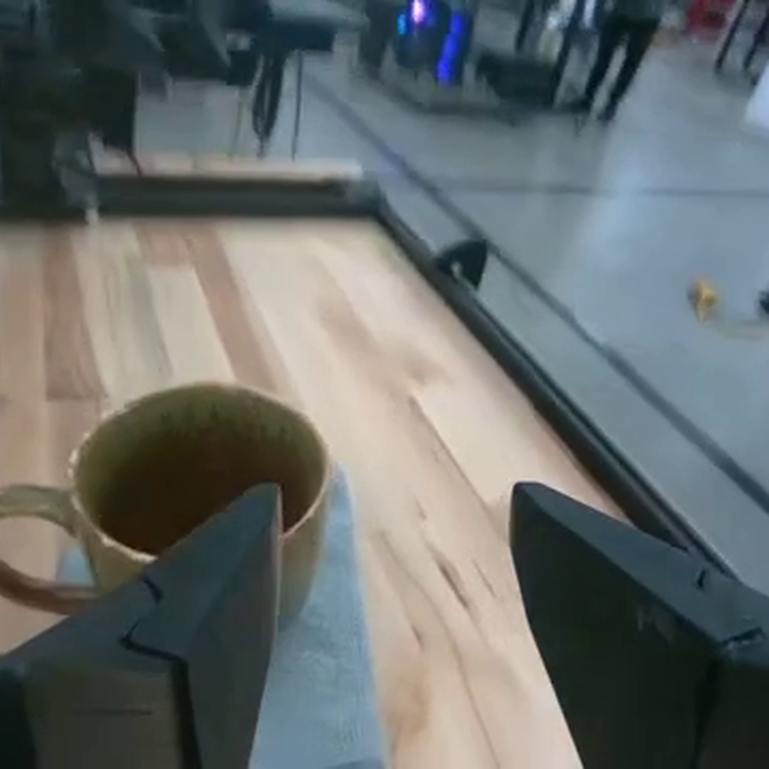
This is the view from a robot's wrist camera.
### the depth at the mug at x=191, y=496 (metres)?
It's about 0.337 m away.

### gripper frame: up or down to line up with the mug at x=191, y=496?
It's down.

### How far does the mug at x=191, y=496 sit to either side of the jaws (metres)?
Approximately 0.078 m left.

